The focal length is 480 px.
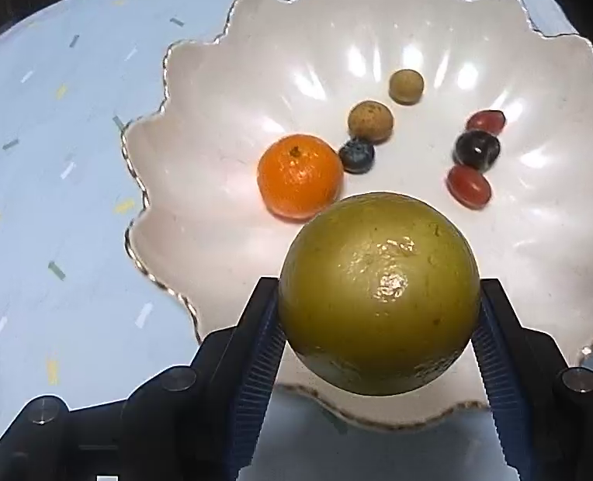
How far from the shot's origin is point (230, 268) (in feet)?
0.809

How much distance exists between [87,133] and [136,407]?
0.285m

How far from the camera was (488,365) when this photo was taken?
99 millimetres

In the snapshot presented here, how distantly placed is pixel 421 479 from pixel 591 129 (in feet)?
0.740

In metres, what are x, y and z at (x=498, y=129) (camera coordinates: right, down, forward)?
(0.130, -0.070, 0.282)

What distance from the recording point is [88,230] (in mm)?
278

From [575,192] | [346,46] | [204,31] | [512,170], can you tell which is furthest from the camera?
[204,31]

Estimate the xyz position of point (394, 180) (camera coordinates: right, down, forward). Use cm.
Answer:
(5.9, -3.6, 28.0)

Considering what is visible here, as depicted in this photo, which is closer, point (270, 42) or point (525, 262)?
point (525, 262)

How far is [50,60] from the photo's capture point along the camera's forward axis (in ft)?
1.145

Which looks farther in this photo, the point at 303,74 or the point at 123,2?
the point at 123,2

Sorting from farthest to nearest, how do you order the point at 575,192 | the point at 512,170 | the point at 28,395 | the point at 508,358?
the point at 512,170 > the point at 575,192 > the point at 28,395 > the point at 508,358

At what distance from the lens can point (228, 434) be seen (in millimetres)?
77

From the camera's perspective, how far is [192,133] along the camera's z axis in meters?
0.265

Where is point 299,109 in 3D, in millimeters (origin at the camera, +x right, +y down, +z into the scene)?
(1, -85, 304)

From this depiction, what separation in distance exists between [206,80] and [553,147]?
0.223 metres

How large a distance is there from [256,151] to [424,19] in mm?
147

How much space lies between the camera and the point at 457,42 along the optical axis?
29.1 cm

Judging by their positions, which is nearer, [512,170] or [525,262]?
[525,262]

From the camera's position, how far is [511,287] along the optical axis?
0.241 metres

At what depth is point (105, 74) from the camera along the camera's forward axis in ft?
1.109

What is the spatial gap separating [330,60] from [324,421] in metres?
0.226

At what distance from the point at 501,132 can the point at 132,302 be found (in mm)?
253
